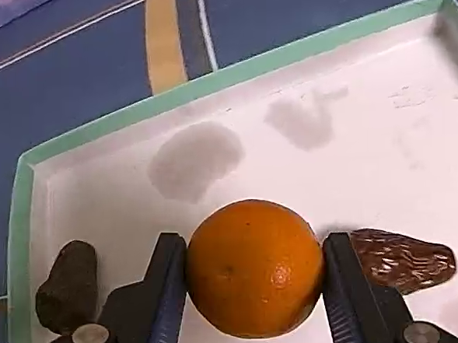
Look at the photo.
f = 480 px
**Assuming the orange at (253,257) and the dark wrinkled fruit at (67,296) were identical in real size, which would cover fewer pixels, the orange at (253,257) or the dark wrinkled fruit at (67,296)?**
the dark wrinkled fruit

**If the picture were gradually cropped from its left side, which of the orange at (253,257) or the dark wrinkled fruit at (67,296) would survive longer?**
the orange

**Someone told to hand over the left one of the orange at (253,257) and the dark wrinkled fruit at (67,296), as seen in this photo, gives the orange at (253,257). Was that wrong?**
yes

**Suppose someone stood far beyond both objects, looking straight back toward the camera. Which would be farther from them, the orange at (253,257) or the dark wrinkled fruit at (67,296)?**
the orange

